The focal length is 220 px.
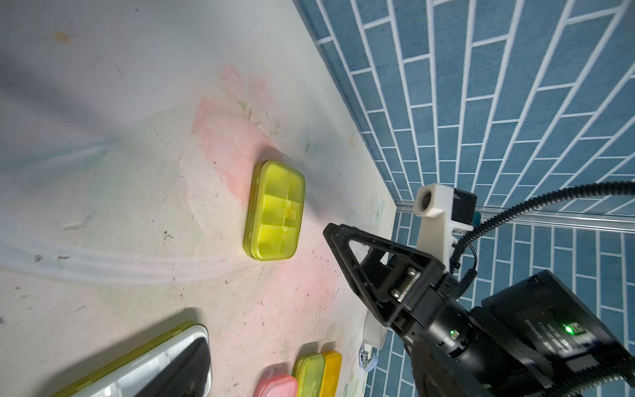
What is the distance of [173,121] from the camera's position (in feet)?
0.54

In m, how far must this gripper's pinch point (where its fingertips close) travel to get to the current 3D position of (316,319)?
0.31

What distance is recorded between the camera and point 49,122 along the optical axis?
11.5 centimetres

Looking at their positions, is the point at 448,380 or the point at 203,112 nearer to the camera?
the point at 448,380

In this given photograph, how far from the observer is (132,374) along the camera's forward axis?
0.488ft

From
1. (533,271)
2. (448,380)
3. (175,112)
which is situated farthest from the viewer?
(533,271)

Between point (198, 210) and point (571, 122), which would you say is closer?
point (198, 210)

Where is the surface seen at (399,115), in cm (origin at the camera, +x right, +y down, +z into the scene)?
(17.2, -17.5, 42.7)

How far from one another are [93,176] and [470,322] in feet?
0.92

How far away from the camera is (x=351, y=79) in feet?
1.25

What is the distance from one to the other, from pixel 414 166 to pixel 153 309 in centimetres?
60.1

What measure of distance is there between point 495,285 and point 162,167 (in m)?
0.86

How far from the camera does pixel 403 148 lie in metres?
0.52

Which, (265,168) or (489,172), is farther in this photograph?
(489,172)

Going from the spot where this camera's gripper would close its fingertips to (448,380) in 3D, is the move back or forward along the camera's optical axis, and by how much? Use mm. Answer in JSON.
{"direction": "back", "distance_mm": 27}

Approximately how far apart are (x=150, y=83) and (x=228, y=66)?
6.9 cm

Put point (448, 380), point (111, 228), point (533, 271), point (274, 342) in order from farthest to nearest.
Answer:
point (533, 271) > point (274, 342) > point (111, 228) > point (448, 380)

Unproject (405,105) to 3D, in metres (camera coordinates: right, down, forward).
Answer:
(0.172, -0.181, 0.400)

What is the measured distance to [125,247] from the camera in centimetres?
14.7

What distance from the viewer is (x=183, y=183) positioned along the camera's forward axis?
6.83 inches

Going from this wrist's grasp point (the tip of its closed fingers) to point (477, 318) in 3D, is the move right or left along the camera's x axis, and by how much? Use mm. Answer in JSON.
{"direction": "right", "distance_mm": 133}

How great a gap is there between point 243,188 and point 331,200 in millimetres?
189

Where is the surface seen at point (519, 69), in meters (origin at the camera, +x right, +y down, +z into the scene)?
(0.276, -0.177, 0.294)

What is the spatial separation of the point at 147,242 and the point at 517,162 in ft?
2.11

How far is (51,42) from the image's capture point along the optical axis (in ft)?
0.37

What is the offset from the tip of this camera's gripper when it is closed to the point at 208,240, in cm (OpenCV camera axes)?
(-9.0, -2.8, 10.1)

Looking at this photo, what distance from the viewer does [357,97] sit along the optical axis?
0.41 meters
